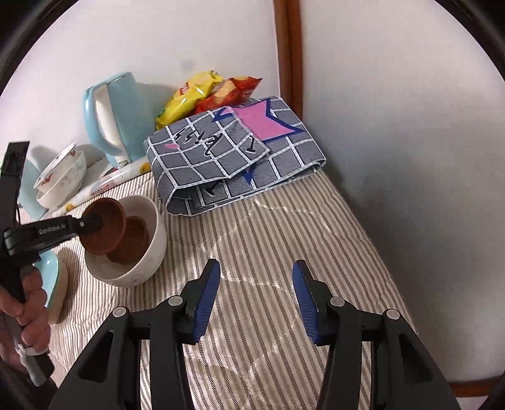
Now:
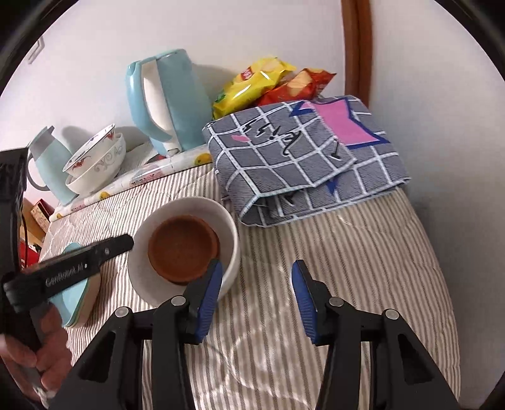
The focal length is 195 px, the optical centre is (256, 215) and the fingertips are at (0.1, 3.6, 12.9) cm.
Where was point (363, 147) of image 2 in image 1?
[279, 139]
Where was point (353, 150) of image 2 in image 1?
[268, 143]
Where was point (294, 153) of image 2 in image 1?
[214, 152]
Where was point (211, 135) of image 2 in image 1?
[148, 146]
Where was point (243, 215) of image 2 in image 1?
[168, 206]
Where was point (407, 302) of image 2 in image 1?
[330, 273]
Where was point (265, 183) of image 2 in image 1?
[184, 178]
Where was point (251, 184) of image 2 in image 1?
[172, 179]
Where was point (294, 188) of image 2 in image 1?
[209, 180]
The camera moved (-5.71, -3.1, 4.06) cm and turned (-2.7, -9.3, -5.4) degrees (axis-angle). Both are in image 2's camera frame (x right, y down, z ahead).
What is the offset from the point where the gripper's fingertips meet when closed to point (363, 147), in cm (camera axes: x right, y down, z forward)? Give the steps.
Match in image 1: (279, 139)
Lens distortion: too large to triangulate
Depth by eye: about 22.8 cm
Right of the camera: about 14.7 cm
Down from the camera: about -9.4 cm
From the fingertips = (right, down, depth) - fingertips = (14.7, -9.4, 22.8) - (0.1, 3.6, 12.9) = (14.6, -13.0, 9.9) cm
Between the fingers? no
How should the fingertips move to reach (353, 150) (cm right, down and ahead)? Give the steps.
Match in image 1: (268, 143)
Lens distortion: too large to triangulate
Depth by eye: about 22.9 cm
Right of the camera: about 13.0 cm
Down from the camera: about -8.7 cm
From the fingertips = (right, down, depth) - fingertips = (13.0, -8.7, 22.9) - (0.1, 3.6, 12.9) = (12.9, -12.3, 10.0) cm
Between the fingers? no
